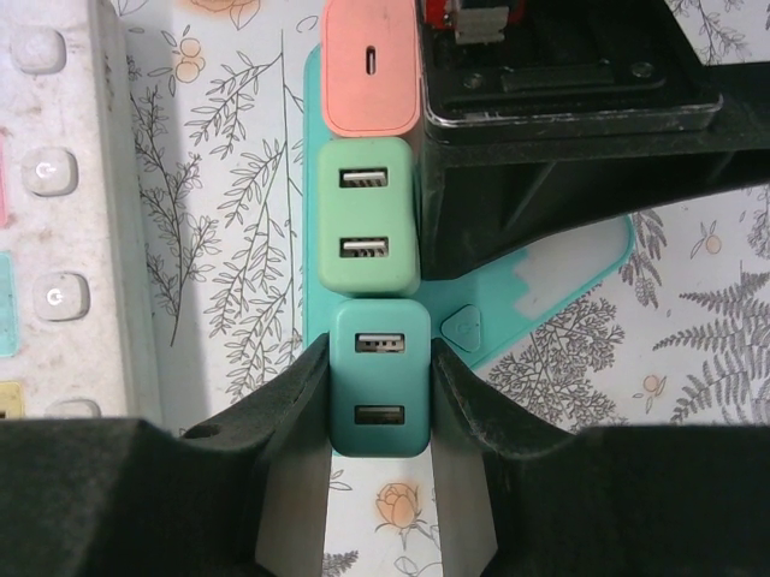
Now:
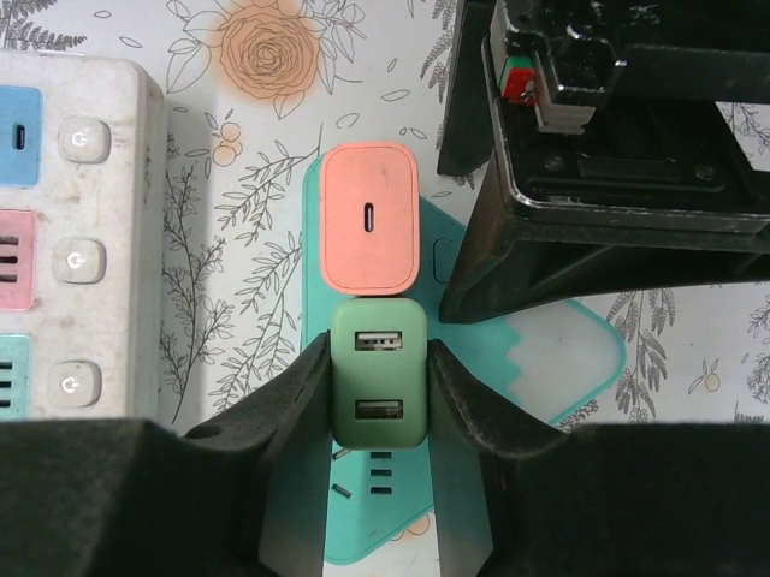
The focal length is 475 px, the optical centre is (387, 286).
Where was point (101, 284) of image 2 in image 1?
[75, 193]
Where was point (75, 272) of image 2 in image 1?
[46, 182]
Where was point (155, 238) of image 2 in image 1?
[127, 155]
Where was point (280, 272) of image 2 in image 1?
[261, 181]
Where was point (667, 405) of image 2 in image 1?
[670, 272]
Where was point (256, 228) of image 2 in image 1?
[230, 141]
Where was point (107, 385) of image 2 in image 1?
[95, 294]
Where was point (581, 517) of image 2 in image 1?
on the gripper
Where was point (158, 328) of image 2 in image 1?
[143, 249]
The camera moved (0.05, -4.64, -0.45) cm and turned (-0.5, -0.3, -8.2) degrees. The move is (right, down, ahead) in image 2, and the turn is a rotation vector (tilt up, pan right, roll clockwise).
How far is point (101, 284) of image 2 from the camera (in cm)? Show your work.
In image 1: (75, 193)
Lens distortion: small
Without the rotation = (75, 193) rotated by (0.5, 0.3, 8.2) degrees = (95, 146)
Parallax in y = 146 − 284 = -138 px
Pixels from centre = 146 − 286 = -140 px
Depth = (focal length × move down − pixels from centre × move ahead) ÷ parallax = (475 × (-4.64) − (-140) × (-0.45)) ÷ (-138) = (-2204 − 63) ÷ (-138) = -2267 ÷ (-138) = 16.4 cm
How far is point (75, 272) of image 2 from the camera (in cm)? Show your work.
In image 1: (46, 182)
Lens distortion: small
Without the rotation = (46, 182) rotated by (0.5, 0.3, 8.2) degrees = (67, 131)
Parallax in y = 131 − 272 = -141 px
Pixels from centre = 131 − 286 = -155 px
Depth = (focal length × move down − pixels from centre × move ahead) ÷ parallax = (475 × (-4.64) − (-155) × (-0.45)) ÷ (-141) = (-2204 − 69.75) ÷ (-141) = -2273.75 ÷ (-141) = 16.1 cm
